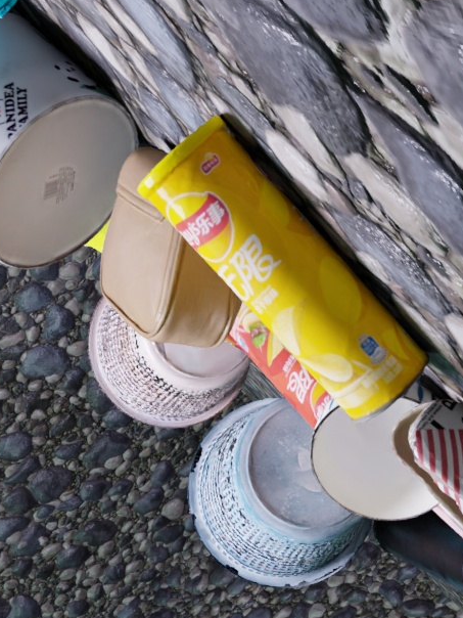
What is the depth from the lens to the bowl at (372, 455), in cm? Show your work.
Opposite edges: (414, 384), (414, 518)
Real size across the view ~ 10.5 cm
Size in the image = 518 - 384 = 134 px
Focal length ~ 940 px
Depth = focal length * real size / size in the image = 940 * 10.5 / 134 = 73.7 cm
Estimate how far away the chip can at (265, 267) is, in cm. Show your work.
Opposite edges: (173, 149), (393, 402)
Real size across the view ~ 22.1 cm
Size in the image = sqrt((393 - 173)**2 + (402 - 149)**2) = 335 px
Depth = focal length * real size / size in the image = 940 * 22.1 / 335 = 62.0 cm
